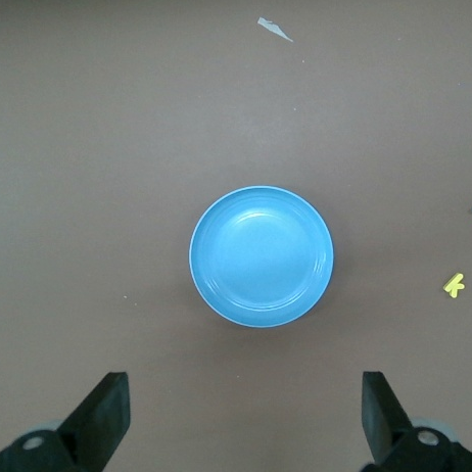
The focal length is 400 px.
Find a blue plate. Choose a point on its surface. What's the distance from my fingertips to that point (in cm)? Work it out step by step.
Where the fingertips would meet: at (247, 381), depth ~ 16.4 cm
Blue plate: at (261, 249), depth ~ 55.9 cm
Ahead = object depth - fingertip depth = 55.9 - 16.4 = 39.5 cm
Right of the fingertips ~ -0.5 cm
Down from the fingertips ~ -3.6 cm
Distance = sqrt(ahead**2 + right**2 + down**2) = sqrt(39.5**2 + (-0.5)**2 + (-3.6)**2) = 39.7 cm
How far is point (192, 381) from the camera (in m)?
0.585
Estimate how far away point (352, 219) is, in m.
0.564
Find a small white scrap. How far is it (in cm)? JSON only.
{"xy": [274, 28], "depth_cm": 53.5}
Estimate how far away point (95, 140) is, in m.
0.547
